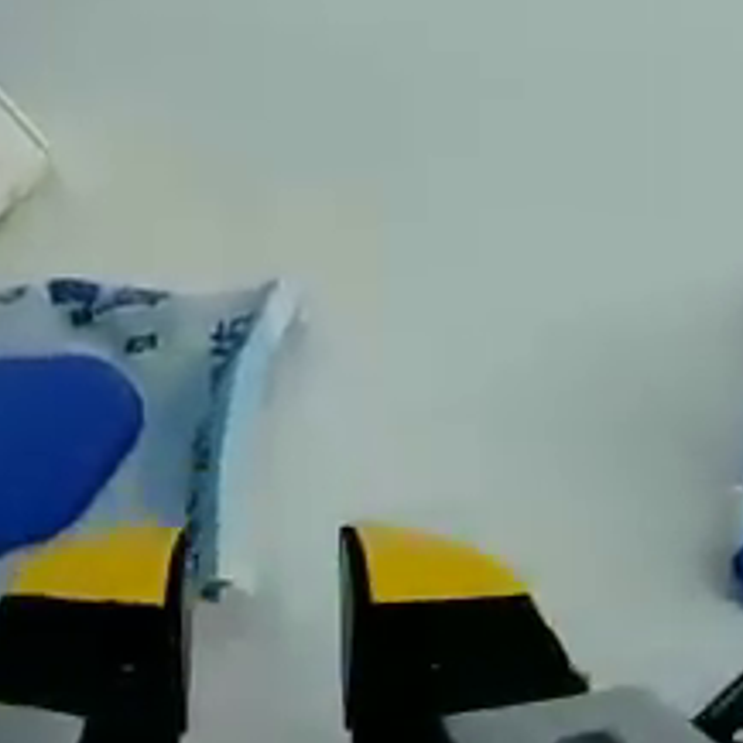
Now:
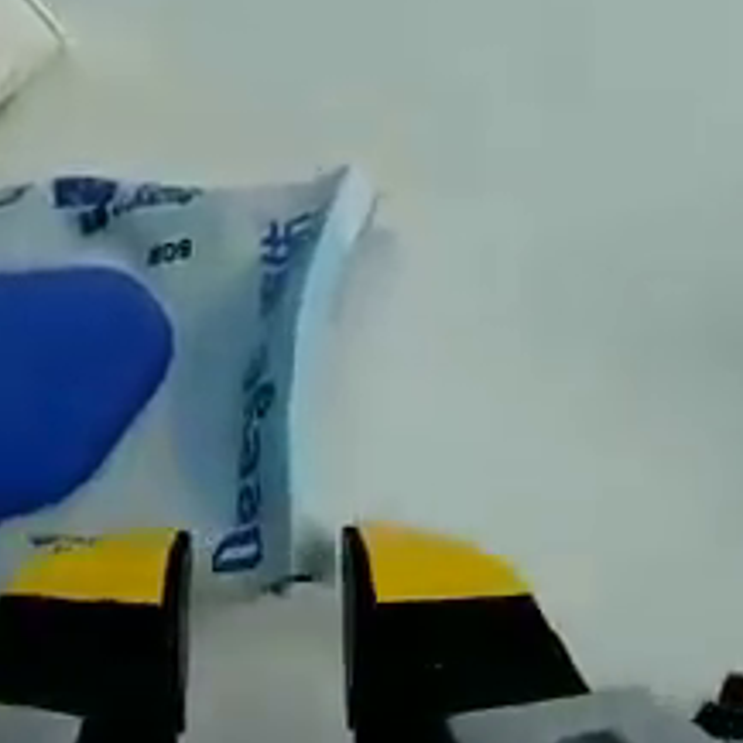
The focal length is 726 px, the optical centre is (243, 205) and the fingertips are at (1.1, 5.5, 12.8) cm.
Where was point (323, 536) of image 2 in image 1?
[246, 590]
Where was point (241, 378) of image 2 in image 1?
[192, 445]
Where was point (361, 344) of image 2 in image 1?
[288, 422]
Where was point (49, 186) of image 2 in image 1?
[45, 286]
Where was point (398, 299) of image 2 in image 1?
[321, 384]
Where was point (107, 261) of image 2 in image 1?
[91, 350]
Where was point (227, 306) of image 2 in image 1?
[184, 388]
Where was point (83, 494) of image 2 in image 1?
[70, 533]
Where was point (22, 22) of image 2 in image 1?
[19, 145]
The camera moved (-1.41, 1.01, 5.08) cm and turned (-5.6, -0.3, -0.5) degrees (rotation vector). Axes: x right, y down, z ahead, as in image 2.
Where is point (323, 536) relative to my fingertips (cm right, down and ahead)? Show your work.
Same point in image 1: (246, 590)
Lens distortion: too large to triangulate
Depth by eye ≈ 14.0 cm
Right of the camera ≈ 1.7 cm
Down from the camera ≈ 6.9 cm
Offset = (right, down, depth) − fingertips = (1.7, 6.9, 14.0) − (1.1, 5.5, 12.8) = (0.6, 1.4, 1.2) cm
Would closing now pinch that exact spot? maybe
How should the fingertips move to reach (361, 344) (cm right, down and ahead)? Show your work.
Same point in image 1: (288, 422)
Lens distortion: small
Without the rotation = (288, 422) rotated by (5.6, 0.3, 0.5) degrees = (289, 347)
Disparity in x = 289 − 361 = -72 px
Pixels from centre = 289 − 243 = 46 px
Depth = (focal length × move right − pixels from centre × move ahead) ÷ disparity = (726 × (-1.41) − 46 × 5.08) ÷ (-72) = (-1023.66 − 233.68) ÷ (-72) = -1257.34 ÷ (-72) = 17.5 cm
Right of the camera = (x − centre x) × depth ÷ focal length = (361 − 243) × 17.5 ÷ 726 = 2.8 cm
Down from the camera = (y − centre y) × depth ÷ focal length = (344 − 205) × 17.5 ÷ 726 = 3.4 cm
Offset = (right, down, depth) − fingertips = (2.8, 3.4, 17.5) − (1.1, 5.5, 12.8) = (1.7, -2.1, 4.7) cm
Would closing now pinch that exact spot? no
